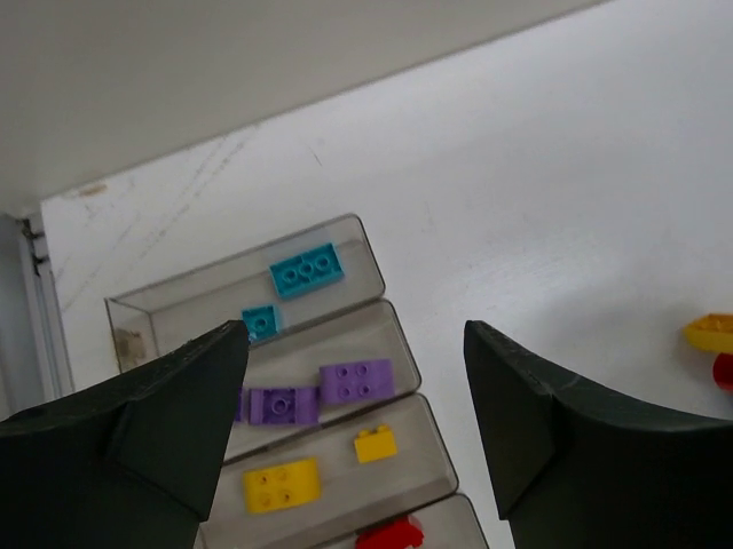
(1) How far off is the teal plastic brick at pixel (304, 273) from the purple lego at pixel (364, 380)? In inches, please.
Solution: about 4.6 inches
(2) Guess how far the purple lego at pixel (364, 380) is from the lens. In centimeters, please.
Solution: about 36.7 centimeters
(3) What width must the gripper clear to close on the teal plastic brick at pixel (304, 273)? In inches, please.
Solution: about 1.5 inches
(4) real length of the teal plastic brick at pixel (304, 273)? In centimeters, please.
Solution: about 6.4 centimeters
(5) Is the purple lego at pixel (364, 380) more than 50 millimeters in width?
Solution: no
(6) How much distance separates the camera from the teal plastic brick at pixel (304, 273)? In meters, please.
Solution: about 0.419 meters
